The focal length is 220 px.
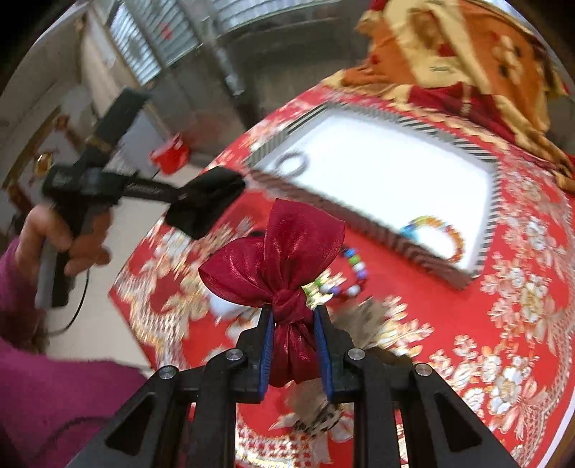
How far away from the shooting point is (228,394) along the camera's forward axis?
0.059 metres

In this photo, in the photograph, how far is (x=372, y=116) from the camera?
0.319 m

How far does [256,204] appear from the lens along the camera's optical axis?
0.300m

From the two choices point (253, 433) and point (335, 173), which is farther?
point (335, 173)

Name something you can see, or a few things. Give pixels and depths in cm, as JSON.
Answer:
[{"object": "tray", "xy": [359, 212], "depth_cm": 20.9}, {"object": "red bow", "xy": [288, 259], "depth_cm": 12.2}]

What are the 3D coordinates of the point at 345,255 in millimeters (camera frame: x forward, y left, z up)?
(226, -58, 0)

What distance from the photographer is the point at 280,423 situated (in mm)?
160

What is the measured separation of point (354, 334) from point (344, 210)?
0.127m

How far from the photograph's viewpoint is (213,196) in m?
0.232

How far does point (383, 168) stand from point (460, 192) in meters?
0.115

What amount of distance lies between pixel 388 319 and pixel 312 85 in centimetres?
98.1

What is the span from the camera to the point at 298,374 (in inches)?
4.46

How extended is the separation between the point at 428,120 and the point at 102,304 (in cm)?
240.1

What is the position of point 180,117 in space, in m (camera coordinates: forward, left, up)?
(1.569, 1.009, 1.269)

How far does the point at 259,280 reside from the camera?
12.4 cm

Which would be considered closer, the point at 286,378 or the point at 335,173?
the point at 286,378

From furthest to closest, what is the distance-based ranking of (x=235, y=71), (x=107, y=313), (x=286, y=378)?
(x=107, y=313), (x=235, y=71), (x=286, y=378)

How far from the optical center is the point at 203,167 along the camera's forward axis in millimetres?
1944
